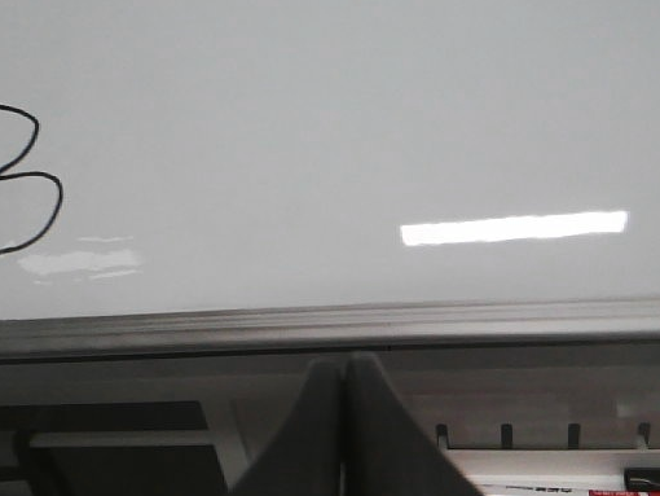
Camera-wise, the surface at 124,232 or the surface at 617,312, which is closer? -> the surface at 617,312
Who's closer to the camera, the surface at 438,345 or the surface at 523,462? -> the surface at 438,345
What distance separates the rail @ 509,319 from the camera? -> around 30.4 cm
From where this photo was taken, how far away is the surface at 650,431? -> around 38.1 cm
